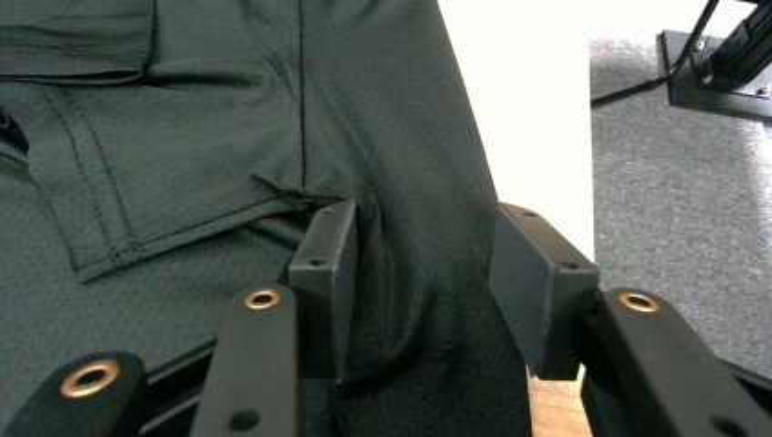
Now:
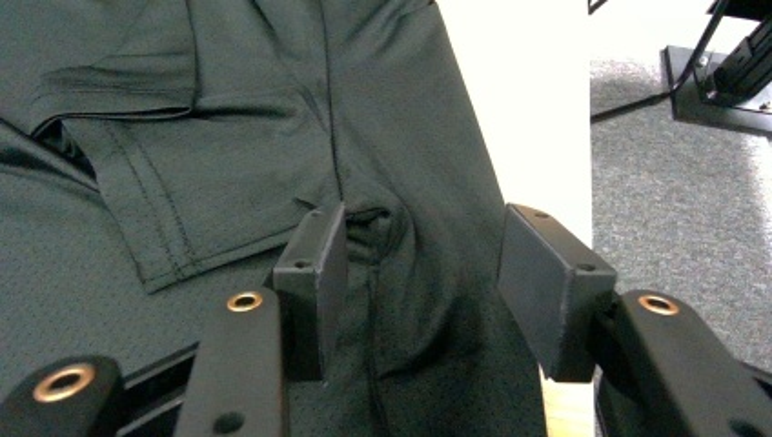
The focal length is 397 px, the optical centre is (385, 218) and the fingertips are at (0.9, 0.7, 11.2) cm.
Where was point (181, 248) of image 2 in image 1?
[120, 230]
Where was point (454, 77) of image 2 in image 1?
[442, 43]
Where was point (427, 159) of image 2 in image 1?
[407, 131]
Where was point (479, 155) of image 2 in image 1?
[467, 129]
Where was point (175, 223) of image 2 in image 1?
[115, 202]
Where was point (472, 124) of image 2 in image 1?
[460, 95]
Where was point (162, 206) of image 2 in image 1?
[101, 183]
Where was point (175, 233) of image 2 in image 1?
[114, 214]
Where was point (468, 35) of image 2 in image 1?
out of view
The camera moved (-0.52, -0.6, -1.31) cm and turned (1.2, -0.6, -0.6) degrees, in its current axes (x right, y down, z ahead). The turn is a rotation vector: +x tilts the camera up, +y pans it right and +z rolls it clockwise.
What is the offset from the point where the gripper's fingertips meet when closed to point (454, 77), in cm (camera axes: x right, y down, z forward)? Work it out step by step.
Match in image 1: (442, 43)
Lens distortion: small
Without the rotation = (442, 43) rotated by (-1.2, 0.6, 0.6) degrees = (447, 53)
Parallax in y = 53 − 77 = -24 px
Pixels from centre = 53 − 218 = -165 px
Depth = (focal length × move down − pixels from centre × move ahead) ÷ parallax = (397 × (-0.6) − (-165) × (-1.31)) ÷ (-24) = (-238.2 − 216.15) ÷ (-24) = -454.35 ÷ (-24) = 18.9 cm
Right of the camera = (x − centre x) × depth ÷ focal length = (454 − 385) × 18.9 ÷ 397 = 3.3 cm
Down from the camera = (y − centre y) × depth ÷ focal length = (77 − 218) × 18.9 ÷ 397 = -6.7 cm
Offset = (right, down, depth) − fingertips = (3.3, -6.7, 18.9) − (0.9, 0.7, 11.2) = (2.4, -7.4, 7.7) cm
Would closing now pinch that exact spot? no
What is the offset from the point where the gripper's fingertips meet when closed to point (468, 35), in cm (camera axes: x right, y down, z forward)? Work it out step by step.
Match in image 1: out of view, so can't triangulate
Estimated depth ≈ 19.5 cm
Right of the camera = (x − centre x) × depth ÷ focal length = (468 − 385) × 19.5 ÷ 397 = 4.1 cm
Down from the camera = (y − centre y) × depth ÷ focal length = (35 − 218) × 19.5 ÷ 397 = -9.0 cm
Offset = (right, down, depth) − fingertips = (4.1, -9.0, 19.5) − (0.9, 0.7, 11.2) = (3.2, -9.7, 8.3) cm
Would closing now pinch that exact spot? no
